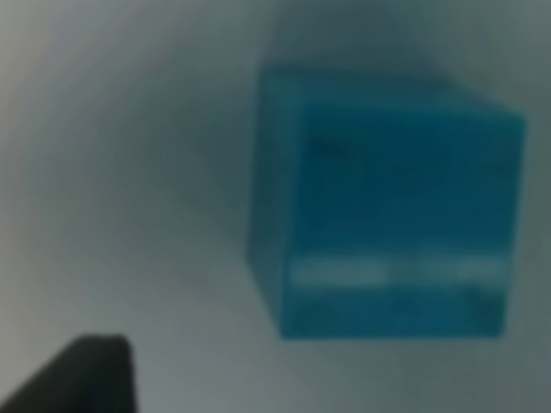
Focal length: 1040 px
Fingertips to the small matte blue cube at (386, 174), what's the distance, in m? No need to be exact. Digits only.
0.05

